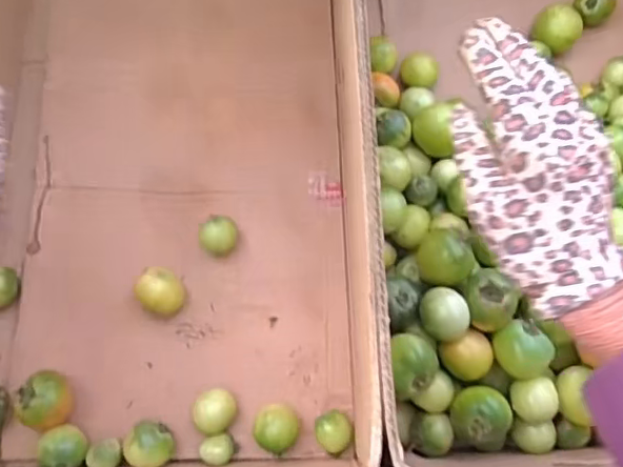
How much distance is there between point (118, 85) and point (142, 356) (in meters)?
0.27

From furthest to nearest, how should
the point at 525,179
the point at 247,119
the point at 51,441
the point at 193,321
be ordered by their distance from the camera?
the point at 247,119 > the point at 193,321 > the point at 51,441 > the point at 525,179

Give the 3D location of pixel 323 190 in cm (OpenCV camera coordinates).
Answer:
(1.1, -4.2, 58.7)

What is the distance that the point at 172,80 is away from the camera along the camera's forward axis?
2.041ft

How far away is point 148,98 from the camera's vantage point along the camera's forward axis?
2.022ft

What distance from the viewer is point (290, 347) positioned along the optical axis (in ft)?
1.78

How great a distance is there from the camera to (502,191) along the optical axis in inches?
12.29

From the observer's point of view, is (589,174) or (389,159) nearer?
(589,174)

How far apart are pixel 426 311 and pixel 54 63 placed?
446 mm

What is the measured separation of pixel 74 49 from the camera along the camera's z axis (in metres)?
0.62

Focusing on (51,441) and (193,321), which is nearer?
(51,441)

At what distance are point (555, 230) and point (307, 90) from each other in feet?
1.19

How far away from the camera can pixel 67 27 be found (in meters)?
0.63

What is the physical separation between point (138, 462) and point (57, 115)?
33.8cm

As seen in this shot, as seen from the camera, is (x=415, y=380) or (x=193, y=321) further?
(x=193, y=321)

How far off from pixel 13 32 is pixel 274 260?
35.8cm

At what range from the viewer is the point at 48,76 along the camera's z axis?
616 millimetres

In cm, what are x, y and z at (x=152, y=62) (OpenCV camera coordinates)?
(-16.5, -17.7, 62.7)

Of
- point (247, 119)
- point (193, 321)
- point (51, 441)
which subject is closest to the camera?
point (51, 441)

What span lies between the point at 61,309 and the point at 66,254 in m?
0.05

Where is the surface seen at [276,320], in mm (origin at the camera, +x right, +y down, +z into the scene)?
(-32, 77, 552)

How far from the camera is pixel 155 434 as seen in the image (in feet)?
1.63

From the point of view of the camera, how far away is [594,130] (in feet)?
1.02
